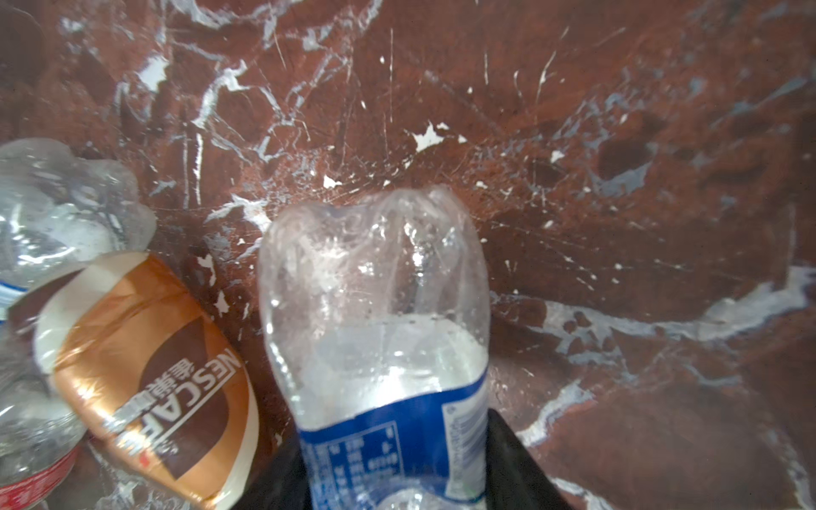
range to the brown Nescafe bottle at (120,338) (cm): 11.7
